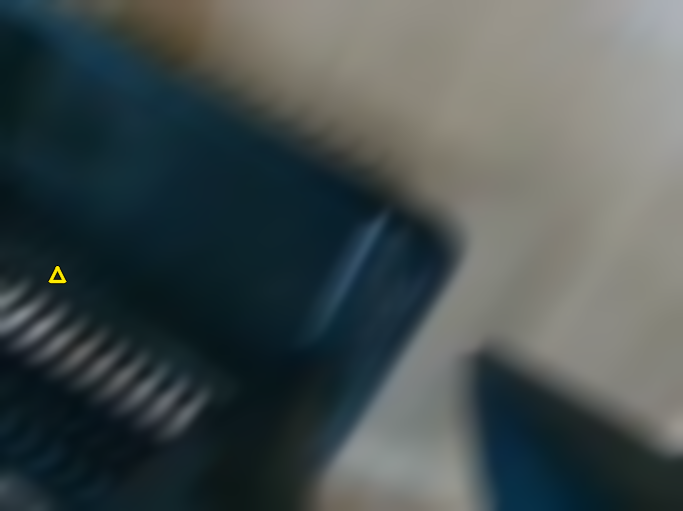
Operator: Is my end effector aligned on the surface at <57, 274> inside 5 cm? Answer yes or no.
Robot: no
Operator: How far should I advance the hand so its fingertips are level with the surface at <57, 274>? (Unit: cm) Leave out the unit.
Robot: 9.7
